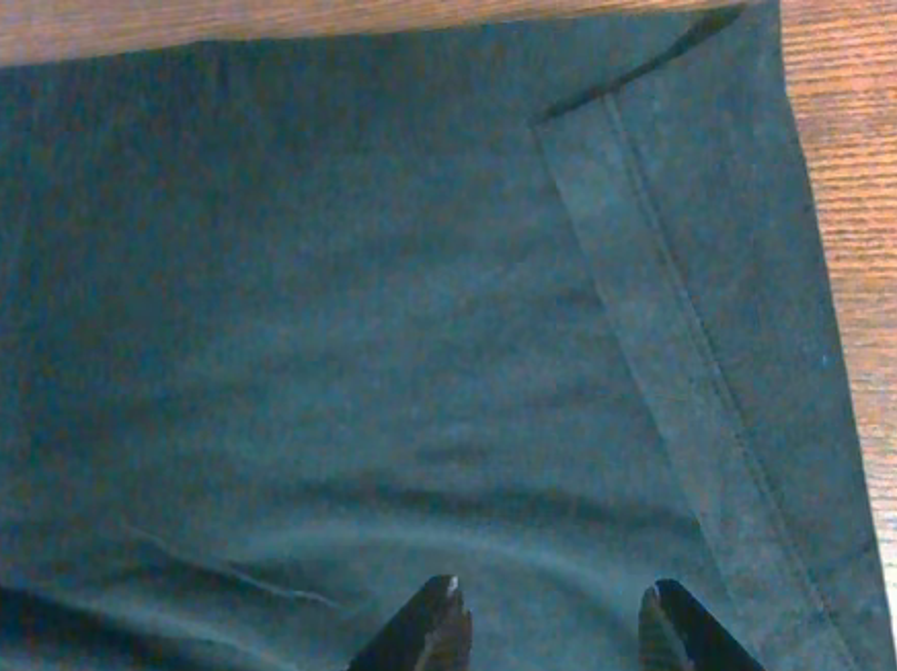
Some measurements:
Q: With respect to the gripper, is the grey garment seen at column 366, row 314 located on the left or on the right?
A: left
Q: How far does the TCP still need to travel forward to reach the level of the grey garment? Measure in cm. Round it.
A: 13 cm
